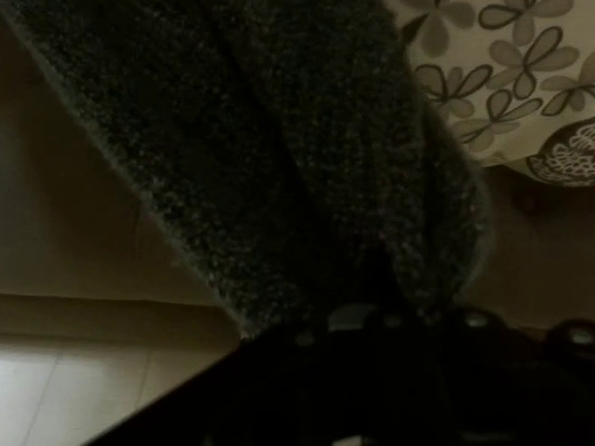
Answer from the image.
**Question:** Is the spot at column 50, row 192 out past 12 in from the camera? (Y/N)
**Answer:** Y.

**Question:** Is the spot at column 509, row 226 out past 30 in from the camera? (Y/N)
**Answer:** N.

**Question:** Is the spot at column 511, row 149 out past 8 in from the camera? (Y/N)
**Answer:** Y.

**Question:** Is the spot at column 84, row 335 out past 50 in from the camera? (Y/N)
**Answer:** N.

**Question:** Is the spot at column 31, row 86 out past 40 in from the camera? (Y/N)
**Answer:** N.

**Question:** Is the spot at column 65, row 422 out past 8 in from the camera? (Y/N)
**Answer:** Y.

